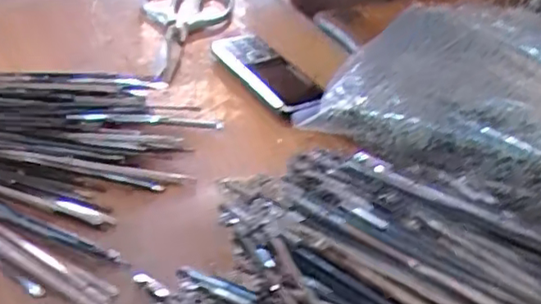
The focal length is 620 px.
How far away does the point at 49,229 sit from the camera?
39.0 centimetres

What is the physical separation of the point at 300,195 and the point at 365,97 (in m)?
0.15

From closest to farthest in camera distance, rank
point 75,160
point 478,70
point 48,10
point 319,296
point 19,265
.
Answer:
point 319,296 → point 19,265 → point 75,160 → point 478,70 → point 48,10

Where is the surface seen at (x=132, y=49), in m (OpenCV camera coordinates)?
(-0.134, -0.099, 0.598)

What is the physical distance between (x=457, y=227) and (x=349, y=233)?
0.206 feet

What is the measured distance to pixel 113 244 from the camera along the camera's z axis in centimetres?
39.4

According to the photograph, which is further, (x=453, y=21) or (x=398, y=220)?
(x=453, y=21)

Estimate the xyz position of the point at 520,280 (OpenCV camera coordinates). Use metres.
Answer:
(0.125, 0.065, 0.322)

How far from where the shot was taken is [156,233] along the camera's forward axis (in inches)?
15.94

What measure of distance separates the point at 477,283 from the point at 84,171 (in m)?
0.27

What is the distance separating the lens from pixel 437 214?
1.148 ft

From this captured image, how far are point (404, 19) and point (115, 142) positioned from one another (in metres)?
0.32

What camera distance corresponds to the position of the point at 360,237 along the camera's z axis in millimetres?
328

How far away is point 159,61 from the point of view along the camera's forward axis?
564 millimetres

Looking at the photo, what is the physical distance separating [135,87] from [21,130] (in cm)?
10.2

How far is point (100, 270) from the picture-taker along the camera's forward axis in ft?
1.23

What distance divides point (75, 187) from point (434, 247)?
0.24m

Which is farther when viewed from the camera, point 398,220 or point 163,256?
point 163,256

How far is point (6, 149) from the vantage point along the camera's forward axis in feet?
1.43

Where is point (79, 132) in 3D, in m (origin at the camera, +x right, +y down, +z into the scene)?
(-0.143, -0.015, 0.460)

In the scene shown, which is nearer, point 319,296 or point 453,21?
point 319,296

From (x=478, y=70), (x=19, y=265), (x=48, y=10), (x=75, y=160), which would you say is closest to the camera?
(x=19, y=265)

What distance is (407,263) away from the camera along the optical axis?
32.4 cm
